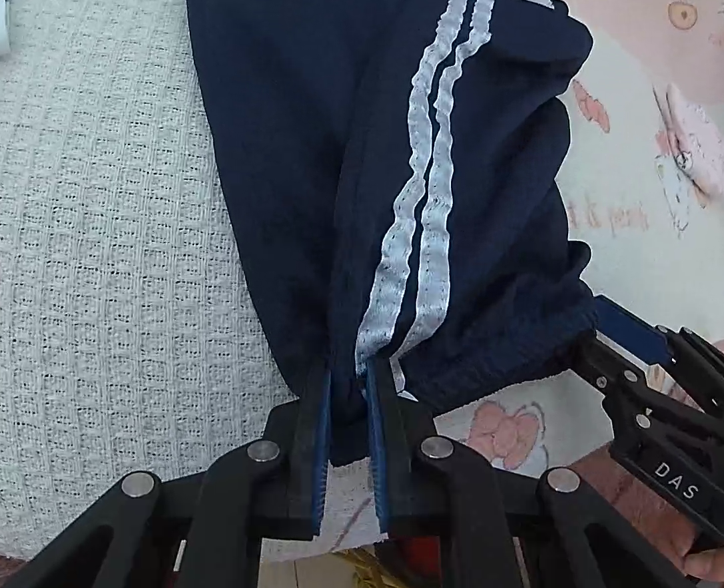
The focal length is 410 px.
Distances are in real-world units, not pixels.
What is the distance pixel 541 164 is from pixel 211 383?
0.15 m

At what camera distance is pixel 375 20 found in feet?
0.48

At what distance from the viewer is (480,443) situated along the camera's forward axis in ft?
0.53

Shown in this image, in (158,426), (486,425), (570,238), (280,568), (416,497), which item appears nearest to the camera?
(416,497)

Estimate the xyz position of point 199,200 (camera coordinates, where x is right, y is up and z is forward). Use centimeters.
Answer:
(-4.9, 2.8, 11.5)

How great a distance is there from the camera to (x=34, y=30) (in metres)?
0.08

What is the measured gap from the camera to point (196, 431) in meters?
0.11

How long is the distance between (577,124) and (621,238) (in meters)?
0.09

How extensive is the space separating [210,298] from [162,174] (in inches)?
1.59

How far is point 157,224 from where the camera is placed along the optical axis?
10.8 cm

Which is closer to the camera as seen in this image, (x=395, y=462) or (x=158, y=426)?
(x=395, y=462)

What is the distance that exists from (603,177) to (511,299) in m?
0.17

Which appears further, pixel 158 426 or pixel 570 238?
pixel 570 238

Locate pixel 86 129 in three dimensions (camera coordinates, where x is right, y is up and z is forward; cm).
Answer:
(-8.4, 4.9, 9.7)

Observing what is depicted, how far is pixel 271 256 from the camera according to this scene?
0.12 m

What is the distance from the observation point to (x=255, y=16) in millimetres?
120

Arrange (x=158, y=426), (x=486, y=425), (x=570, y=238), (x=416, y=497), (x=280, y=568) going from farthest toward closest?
(x=280, y=568) → (x=570, y=238) → (x=486, y=425) → (x=158, y=426) → (x=416, y=497)

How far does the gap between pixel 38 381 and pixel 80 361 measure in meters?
0.01

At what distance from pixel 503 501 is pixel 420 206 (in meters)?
0.09

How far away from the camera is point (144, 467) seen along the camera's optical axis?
0.10 metres

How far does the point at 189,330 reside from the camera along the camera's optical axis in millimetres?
110

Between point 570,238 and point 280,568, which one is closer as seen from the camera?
point 570,238

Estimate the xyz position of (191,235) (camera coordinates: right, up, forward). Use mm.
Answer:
(-50, 17, 113)
